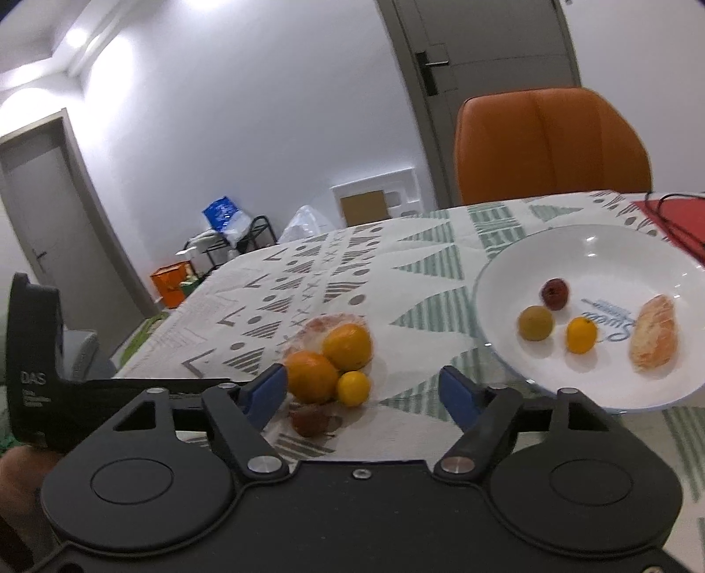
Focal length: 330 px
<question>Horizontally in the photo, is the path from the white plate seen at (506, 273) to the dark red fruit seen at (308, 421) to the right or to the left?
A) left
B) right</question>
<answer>A)</answer>
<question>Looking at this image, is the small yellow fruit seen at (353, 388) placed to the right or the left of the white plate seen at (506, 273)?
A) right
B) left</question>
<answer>B)</answer>
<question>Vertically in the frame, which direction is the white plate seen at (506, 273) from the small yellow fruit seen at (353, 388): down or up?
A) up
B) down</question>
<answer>A)</answer>
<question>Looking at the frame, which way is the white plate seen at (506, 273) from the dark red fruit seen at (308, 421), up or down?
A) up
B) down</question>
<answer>A)</answer>
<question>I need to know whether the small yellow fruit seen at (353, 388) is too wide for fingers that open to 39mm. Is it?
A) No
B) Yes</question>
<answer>A)</answer>
